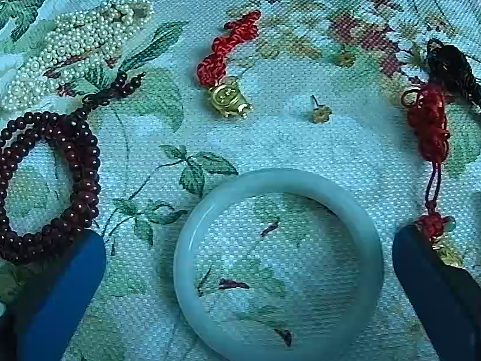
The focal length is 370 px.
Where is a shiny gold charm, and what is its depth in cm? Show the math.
Position in the image: (227, 100)
Edges: (217, 83), (237, 115)
Size in pixels = sqrt((237 - 217)^2 + (115 - 83)^2) = 38 px
True size ≈ 1.6 cm
Depth = focal length * true size / size in pixels = 370 * 1.6 / 38 = 15.6 cm
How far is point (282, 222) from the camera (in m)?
0.128
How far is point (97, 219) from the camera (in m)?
0.130
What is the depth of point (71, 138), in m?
0.139
